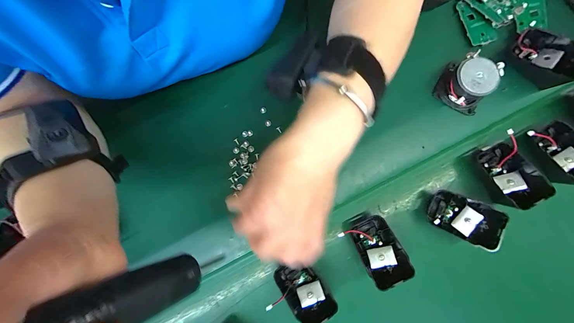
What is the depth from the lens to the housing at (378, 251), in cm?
27.6
